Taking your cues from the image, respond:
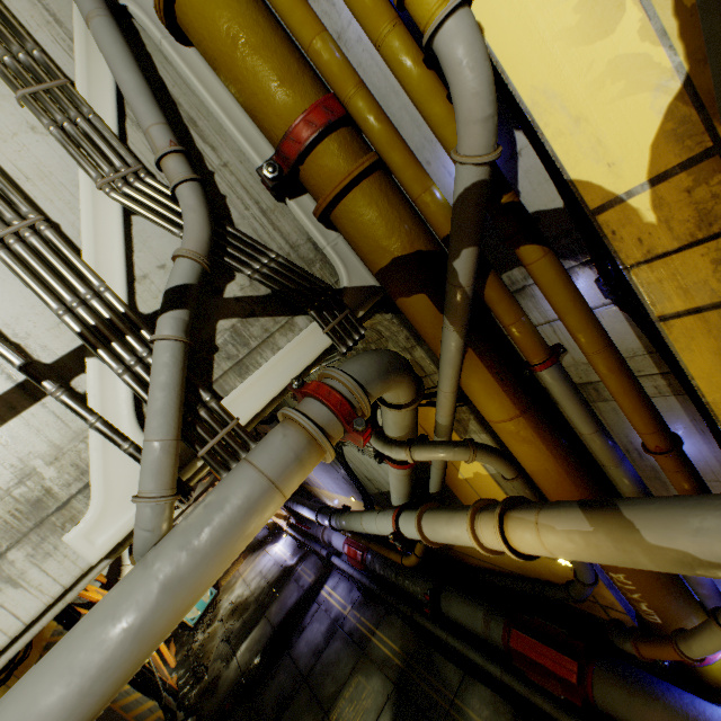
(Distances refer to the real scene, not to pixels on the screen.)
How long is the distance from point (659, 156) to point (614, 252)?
628 mm

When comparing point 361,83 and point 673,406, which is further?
point 673,406

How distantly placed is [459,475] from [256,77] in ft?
19.8

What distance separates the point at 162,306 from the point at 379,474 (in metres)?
7.12

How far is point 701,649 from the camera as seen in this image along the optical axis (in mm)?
3938

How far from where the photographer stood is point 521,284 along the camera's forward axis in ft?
12.0

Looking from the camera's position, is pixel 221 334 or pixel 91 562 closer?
pixel 91 562

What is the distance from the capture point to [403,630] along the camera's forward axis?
9.24m

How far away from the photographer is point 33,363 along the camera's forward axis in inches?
103

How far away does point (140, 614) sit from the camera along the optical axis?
2.27m

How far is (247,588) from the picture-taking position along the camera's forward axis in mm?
16391

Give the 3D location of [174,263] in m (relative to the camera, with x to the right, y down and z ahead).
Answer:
(-1.63, -0.85, 3.15)

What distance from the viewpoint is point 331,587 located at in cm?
1250

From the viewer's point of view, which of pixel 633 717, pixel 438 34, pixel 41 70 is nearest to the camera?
pixel 438 34

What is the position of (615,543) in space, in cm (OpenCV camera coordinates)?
(191, 137, 270)

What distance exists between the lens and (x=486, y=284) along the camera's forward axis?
3434 mm

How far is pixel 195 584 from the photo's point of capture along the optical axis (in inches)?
96.3

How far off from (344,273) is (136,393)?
236cm

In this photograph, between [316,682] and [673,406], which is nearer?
[673,406]

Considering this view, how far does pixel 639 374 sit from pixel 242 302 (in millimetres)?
3922

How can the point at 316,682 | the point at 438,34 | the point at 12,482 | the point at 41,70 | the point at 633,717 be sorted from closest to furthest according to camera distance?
the point at 438,34 → the point at 12,482 → the point at 41,70 → the point at 633,717 → the point at 316,682

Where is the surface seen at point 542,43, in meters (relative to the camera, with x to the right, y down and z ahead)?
(1.05, -1.83, 2.08)

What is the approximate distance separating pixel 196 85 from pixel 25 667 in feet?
42.5
